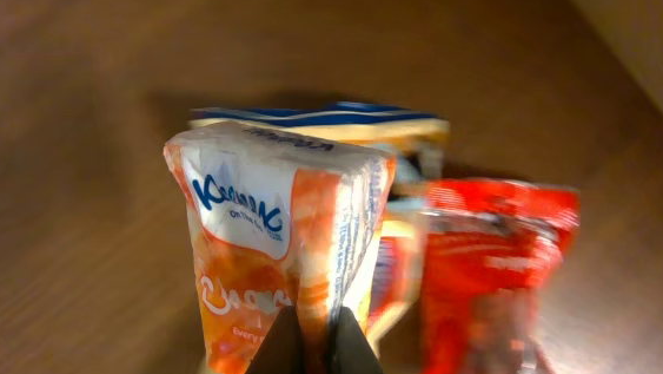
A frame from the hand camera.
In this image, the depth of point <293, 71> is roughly 26 centimeters.
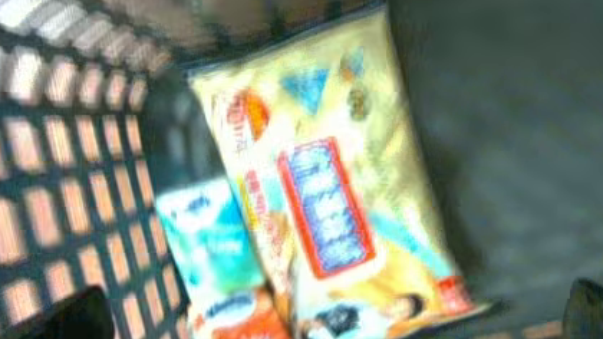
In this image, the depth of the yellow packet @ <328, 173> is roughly 28 centimeters.
